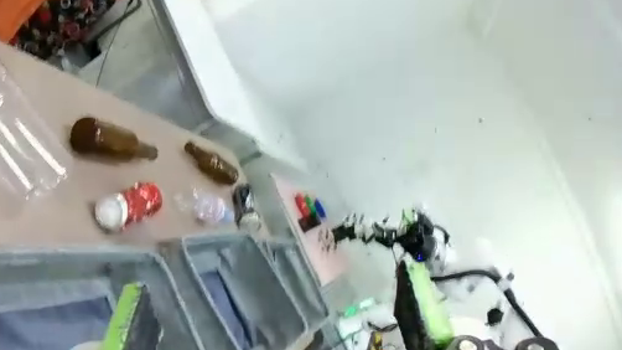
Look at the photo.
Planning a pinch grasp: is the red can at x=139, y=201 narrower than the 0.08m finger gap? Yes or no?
yes

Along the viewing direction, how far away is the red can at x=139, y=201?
~63.3cm

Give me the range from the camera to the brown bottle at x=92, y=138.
~60.3cm

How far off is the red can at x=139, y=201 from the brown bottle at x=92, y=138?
~11.4cm

